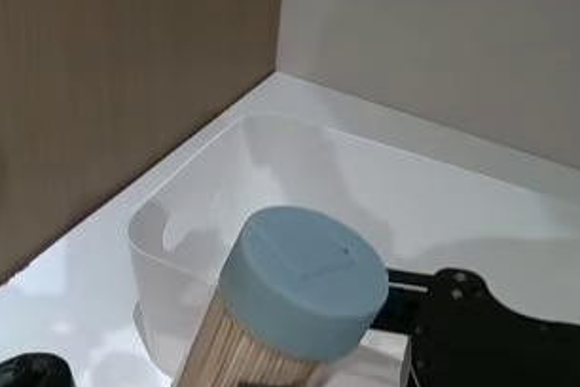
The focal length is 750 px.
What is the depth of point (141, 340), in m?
0.56
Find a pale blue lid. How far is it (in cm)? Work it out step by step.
Position in the image: (302, 277)
Opposite edges: (234, 249), (371, 317)
Size in pixels = √((371 − 234)² + (317 − 249)²) = 153 px
Actual size ≈ 4.5 cm
Depth = focal length × actual size ÷ size in pixels = 750 × 4.5 ÷ 153 = 22.1 cm
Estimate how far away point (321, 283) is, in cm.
22.2
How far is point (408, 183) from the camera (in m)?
0.56
